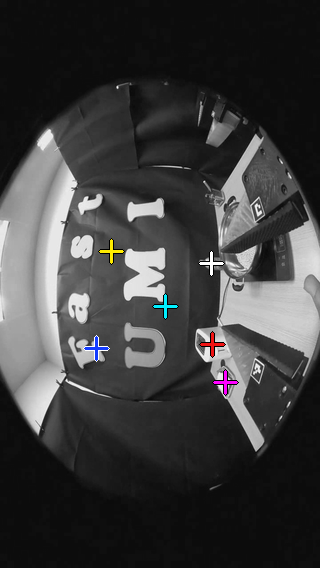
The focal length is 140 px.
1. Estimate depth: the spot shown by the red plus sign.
~50.9 centimetres
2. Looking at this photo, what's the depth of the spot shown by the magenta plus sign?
~47.1 centimetres
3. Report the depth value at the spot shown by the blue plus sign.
~79.6 centimetres
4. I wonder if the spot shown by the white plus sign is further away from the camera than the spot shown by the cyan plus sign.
no
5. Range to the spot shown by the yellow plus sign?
~88.4 centimetres
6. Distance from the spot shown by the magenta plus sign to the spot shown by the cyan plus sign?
~56.7 centimetres
